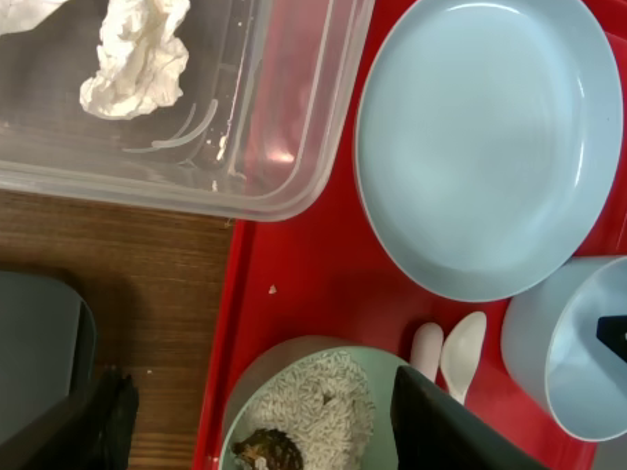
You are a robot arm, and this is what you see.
Going from the pale green bowl located at <381, 363> to the plate located at <488, 128> in camera left/right, up/down and forward/back terms: 7.1 centimeters to the right, 13.2 centimeters up and 2.7 centimeters forward.
The way the pale green bowl located at <381, 363> must go, vertically in the frame, to land at the white tissue scrap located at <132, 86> is up.
If the robot picked up the plate located at <488, 128>, it would carry it to the white tissue scrap by moving it to the left in the frame.
